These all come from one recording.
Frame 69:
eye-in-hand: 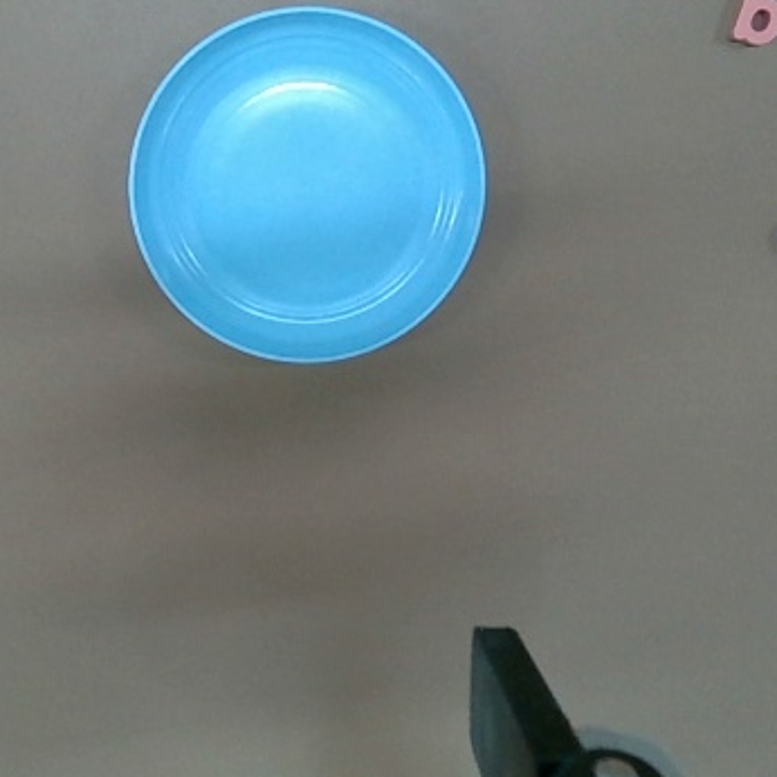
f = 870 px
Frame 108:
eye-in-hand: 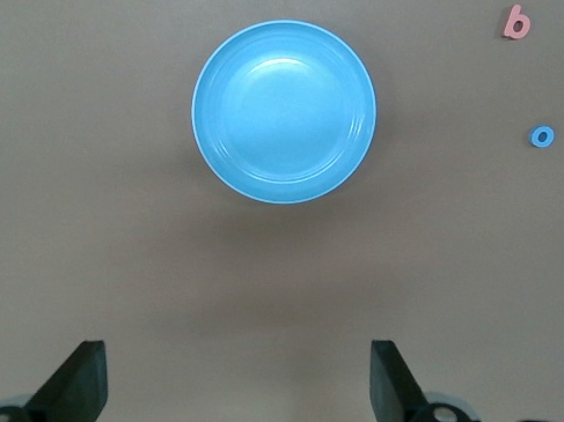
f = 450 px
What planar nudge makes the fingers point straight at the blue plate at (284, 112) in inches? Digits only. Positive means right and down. (1.1, -4.3)
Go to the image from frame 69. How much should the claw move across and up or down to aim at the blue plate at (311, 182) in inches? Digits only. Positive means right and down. (1.3, -4.3)
